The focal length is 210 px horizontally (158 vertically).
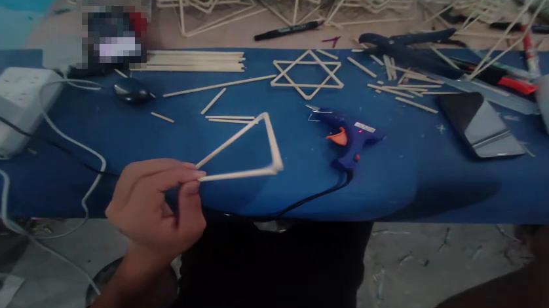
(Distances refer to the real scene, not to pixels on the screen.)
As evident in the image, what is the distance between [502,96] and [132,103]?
60.7 cm

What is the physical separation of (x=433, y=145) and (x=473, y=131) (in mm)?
82

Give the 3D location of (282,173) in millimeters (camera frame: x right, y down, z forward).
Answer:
(10, 38, 291)

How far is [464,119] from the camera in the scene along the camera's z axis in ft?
1.262

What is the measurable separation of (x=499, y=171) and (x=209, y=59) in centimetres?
51.1

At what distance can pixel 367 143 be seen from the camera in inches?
12.79

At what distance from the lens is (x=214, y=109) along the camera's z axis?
0.350m

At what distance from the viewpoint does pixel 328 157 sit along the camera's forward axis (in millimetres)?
307

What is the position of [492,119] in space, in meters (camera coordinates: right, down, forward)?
(0.346, -0.065, 0.389)

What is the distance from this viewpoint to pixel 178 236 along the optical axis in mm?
164

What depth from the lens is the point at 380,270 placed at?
3.115ft

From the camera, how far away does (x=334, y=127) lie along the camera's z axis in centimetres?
34.6

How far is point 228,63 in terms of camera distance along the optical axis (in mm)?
410

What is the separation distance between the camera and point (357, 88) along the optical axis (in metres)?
0.403

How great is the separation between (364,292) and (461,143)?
1.022m

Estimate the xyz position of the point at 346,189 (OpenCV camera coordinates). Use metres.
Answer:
(0.099, 0.068, 0.293)

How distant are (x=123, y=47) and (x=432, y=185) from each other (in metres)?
0.593

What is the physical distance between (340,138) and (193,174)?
225 millimetres
